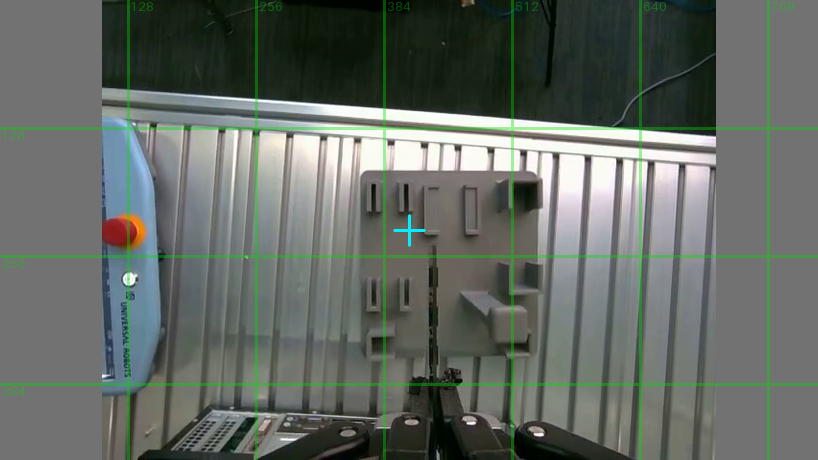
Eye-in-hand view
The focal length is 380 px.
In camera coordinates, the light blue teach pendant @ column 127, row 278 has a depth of 39.2 cm.
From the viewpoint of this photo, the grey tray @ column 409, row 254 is 43.8 cm away.
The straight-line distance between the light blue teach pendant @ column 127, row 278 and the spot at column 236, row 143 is 18.4 cm.
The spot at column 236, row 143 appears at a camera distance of 43.7 cm.
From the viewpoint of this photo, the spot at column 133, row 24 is 118.6 cm away.
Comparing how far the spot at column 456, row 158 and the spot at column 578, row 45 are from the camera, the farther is the spot at column 578, row 45.
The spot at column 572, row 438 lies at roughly 10.3 cm from the camera.
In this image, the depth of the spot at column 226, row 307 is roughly 43.6 cm.
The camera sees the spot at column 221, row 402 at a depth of 43.4 cm.
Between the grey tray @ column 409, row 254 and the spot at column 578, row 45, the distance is 119.6 cm.
